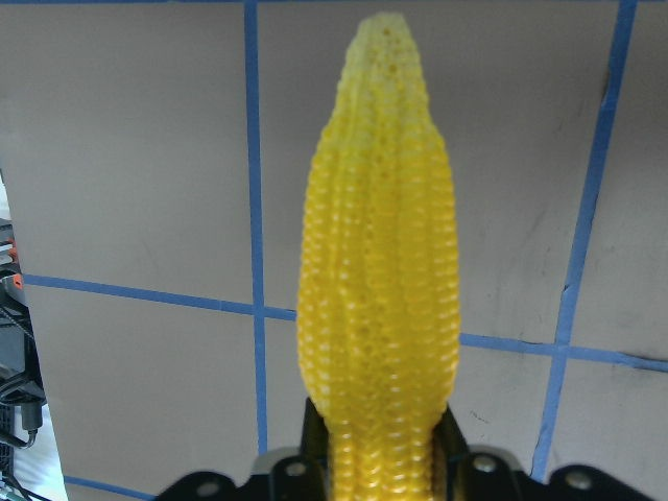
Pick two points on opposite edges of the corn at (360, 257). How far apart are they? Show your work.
Actual size ≈ 4.3 cm
Edge pixels: (302, 257), (457, 257)
Apparent size = 457 - 302 = 155 px
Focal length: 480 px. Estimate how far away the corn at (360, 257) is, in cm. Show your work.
Distance from the camera = focal length × actual size / apparent size = 480 × 4.3 / 155 = 13.3 cm
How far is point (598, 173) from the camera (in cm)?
31.5
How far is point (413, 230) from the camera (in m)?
0.126
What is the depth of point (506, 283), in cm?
35.2
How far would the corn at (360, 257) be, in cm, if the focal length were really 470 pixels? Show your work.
Distance from the camera = focal length × actual size / apparent size = 470 × 4.3 / 155 = 13.0 cm
